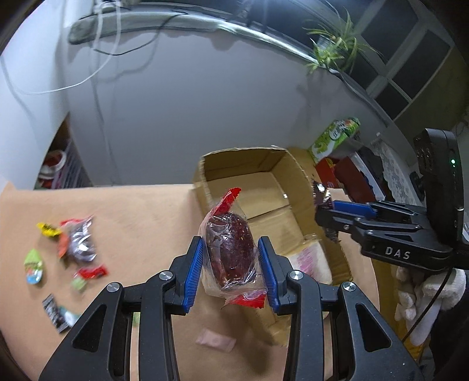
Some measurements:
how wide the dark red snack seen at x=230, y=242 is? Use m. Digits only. 0.030
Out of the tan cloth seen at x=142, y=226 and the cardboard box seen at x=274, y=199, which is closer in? tan cloth
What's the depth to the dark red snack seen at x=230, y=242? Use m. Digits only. 0.110
